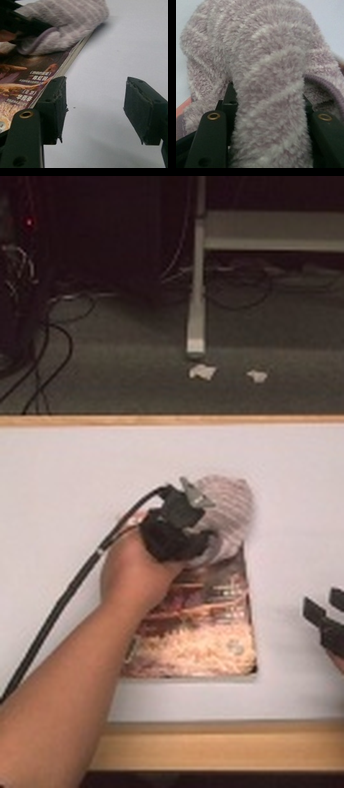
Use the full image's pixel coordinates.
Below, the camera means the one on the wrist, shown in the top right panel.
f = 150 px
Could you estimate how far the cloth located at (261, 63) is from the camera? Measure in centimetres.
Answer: about 7 centimetres
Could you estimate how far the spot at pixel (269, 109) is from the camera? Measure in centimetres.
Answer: about 6 centimetres
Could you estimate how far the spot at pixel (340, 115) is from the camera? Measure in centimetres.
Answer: about 9 centimetres
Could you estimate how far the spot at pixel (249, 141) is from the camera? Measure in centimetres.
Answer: about 6 centimetres
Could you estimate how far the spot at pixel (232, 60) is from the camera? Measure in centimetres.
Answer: about 8 centimetres
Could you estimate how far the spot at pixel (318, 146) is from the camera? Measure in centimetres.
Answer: about 7 centimetres
